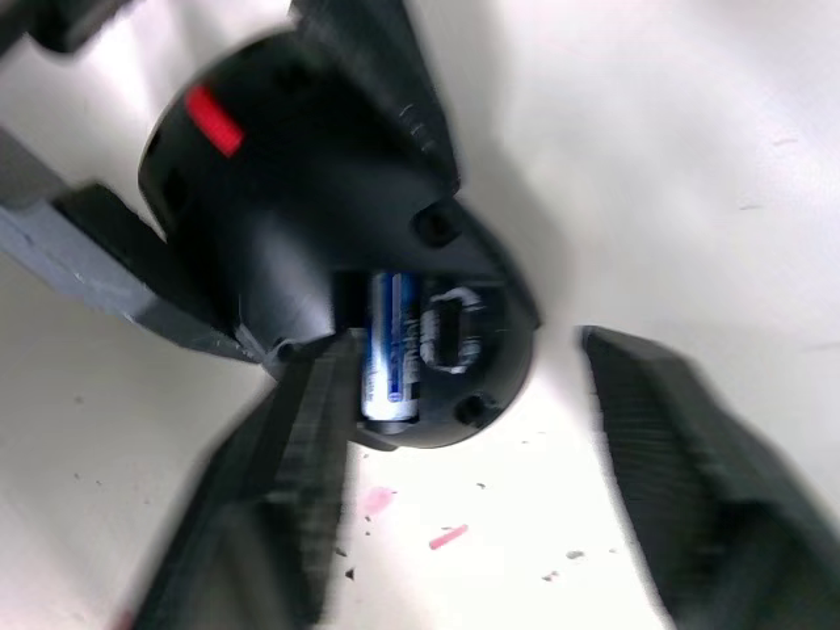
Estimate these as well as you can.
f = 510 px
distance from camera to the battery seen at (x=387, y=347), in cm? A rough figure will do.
Close to 11 cm.

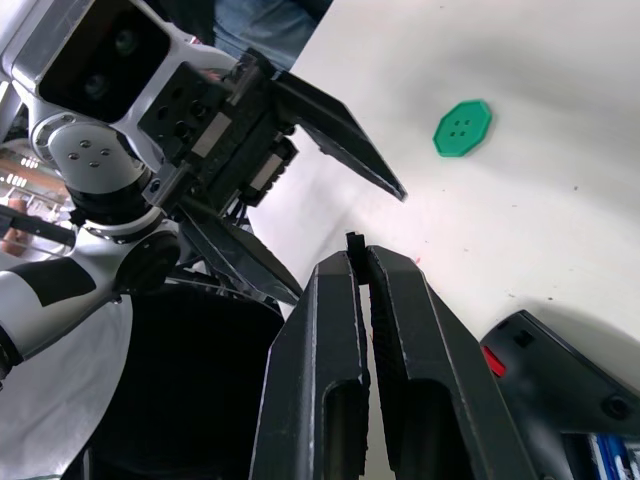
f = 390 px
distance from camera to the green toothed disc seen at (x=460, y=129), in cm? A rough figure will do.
Close to 29 cm.

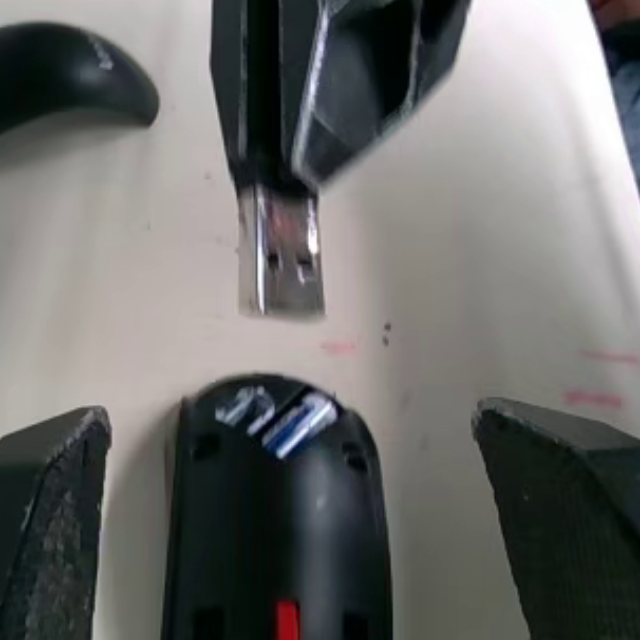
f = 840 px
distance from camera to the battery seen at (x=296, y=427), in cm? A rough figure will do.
Close to 22 cm.

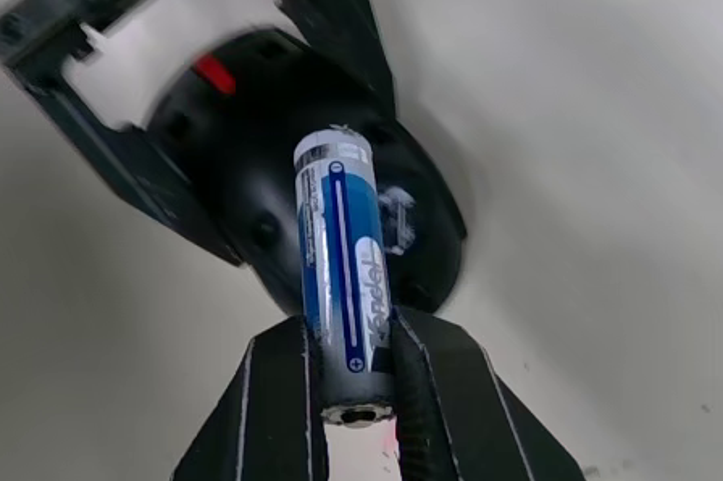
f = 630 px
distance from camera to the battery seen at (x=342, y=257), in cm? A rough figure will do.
Close to 10 cm.

